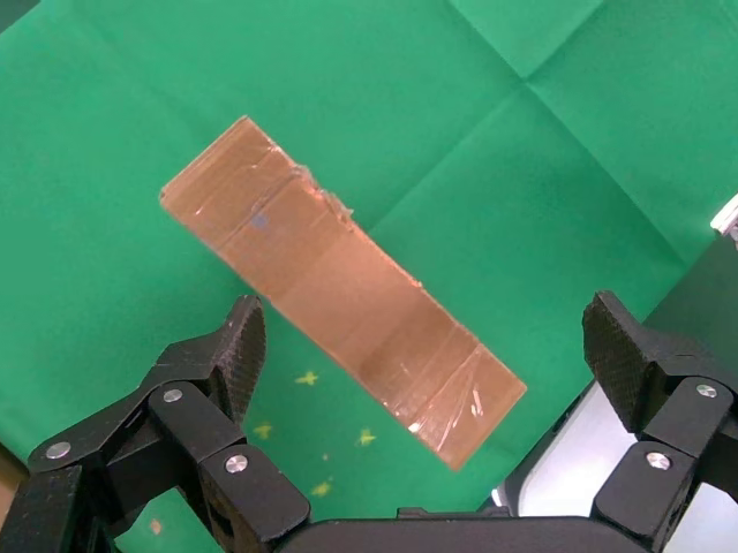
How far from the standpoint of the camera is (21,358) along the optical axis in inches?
16.37

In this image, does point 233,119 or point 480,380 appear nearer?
point 480,380

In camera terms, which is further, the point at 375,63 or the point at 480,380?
the point at 375,63

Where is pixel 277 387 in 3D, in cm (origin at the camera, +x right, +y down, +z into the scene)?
(-8.2, 10.0, 45.3)

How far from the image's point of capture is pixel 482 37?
50.5cm

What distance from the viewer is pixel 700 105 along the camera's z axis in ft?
1.775

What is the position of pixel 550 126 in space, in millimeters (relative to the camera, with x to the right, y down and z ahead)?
(188, -156, 511)

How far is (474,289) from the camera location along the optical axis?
48.9 cm

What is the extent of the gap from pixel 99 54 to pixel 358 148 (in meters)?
0.232

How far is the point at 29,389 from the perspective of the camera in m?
0.416

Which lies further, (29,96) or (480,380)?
(29,96)

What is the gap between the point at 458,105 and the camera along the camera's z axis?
49.7 cm

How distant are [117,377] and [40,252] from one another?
0.119 m

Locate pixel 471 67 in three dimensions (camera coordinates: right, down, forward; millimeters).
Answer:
(103, -211, 501)

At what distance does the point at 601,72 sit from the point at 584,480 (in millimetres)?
439

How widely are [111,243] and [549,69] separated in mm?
453

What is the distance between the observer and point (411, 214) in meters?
0.480

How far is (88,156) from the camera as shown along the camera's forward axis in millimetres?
427

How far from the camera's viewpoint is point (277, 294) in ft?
0.701

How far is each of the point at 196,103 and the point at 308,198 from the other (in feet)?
0.964

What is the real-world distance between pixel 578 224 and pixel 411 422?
0.370 meters
